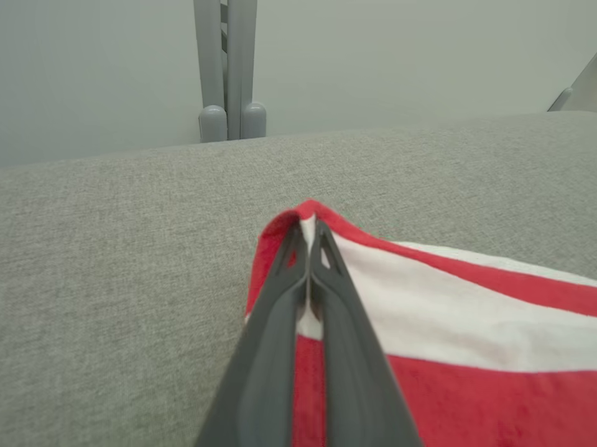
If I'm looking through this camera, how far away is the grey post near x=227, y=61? It's 43 cm away.
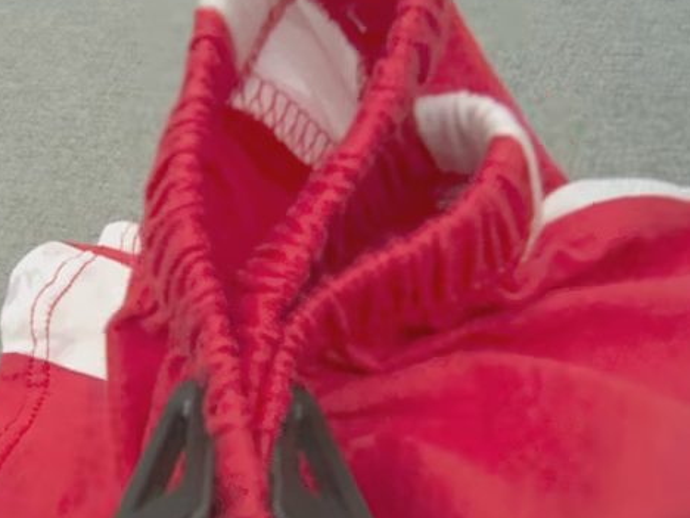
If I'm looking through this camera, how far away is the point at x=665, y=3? It's 28 cm away.
